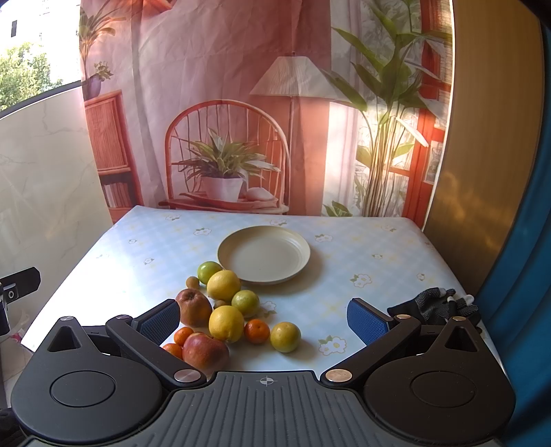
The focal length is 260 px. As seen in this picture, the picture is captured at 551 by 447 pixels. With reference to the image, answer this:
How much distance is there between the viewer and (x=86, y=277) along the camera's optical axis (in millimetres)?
503

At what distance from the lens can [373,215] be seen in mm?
810

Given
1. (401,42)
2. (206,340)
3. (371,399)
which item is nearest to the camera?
(371,399)

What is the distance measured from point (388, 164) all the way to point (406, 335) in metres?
0.76

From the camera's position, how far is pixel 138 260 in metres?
0.56

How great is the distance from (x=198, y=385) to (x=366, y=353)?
4.7cm

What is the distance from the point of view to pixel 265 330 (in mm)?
374

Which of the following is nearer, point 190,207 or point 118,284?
point 118,284

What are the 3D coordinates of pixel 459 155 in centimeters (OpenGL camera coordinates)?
(60.5, 26.3, -59.5)

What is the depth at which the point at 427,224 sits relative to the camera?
2.554 feet

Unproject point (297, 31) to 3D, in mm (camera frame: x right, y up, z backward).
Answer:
(87, 555, -511)

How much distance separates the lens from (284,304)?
1.480 ft

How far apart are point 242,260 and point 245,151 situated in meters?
0.36

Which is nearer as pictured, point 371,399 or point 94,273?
point 371,399

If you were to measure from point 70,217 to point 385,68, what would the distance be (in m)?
1.36

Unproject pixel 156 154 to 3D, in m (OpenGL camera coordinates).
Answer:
(-0.361, 0.287, -0.775)

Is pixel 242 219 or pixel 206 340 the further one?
pixel 242 219

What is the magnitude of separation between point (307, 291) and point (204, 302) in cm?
19.5

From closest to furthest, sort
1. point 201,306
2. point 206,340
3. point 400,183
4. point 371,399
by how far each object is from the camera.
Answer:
point 371,399 < point 206,340 < point 201,306 < point 400,183

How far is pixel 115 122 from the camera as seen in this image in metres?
0.70

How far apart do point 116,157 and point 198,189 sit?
1.113 ft

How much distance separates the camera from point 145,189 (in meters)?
0.85

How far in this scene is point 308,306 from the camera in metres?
0.44
